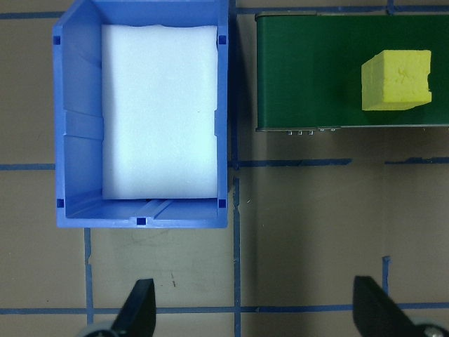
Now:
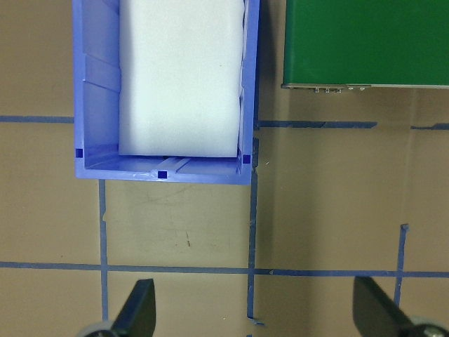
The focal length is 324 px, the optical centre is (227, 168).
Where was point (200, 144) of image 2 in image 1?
[181, 186]
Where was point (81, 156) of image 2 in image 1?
[62, 206]
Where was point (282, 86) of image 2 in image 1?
[257, 130]
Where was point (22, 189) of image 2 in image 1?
[9, 235]
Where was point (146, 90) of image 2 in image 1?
[128, 136]
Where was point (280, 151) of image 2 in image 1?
[260, 189]
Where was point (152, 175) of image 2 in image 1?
[131, 222]
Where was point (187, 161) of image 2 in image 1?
[169, 203]
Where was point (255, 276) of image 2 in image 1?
[241, 314]
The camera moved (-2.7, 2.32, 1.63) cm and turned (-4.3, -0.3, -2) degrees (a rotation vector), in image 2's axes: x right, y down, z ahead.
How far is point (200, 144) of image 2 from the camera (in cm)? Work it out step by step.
Match in image 1: (181, 186)
Lens distortion: small
Without the rotation = (181, 186) rotated by (4.3, 0.3, 2) degrees = (183, 160)
Shift in x = 183 - 200 = -17 px
Pixels from centre = 183 - 227 = -44 px
Depth = (focal length · move right - pixels from centre · move ahead) / shift = (324 · (-2.7) - (-44) · 1.63) / (-17) = (-874.8 - (-71.72)) / (-17) = -803.08 / (-17) = 47.2 cm
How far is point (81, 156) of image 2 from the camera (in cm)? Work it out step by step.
Match in image 1: (62, 206)
Lens distortion: small
Without the rotation = (62, 206) rotated by (4.3, 0.3, 2) degrees = (64, 176)
Shift in y = 176 - 156 = 20 px
Pixels from centre = 176 - 168 = 8 px
Depth = (focal length · move down - pixels from centre · move ahead) / shift = (324 · 2.32 - 8 · 1.63) / 20 = (751.68 - 13.04) / 20 = 738.64 / 20 = 36.9 cm
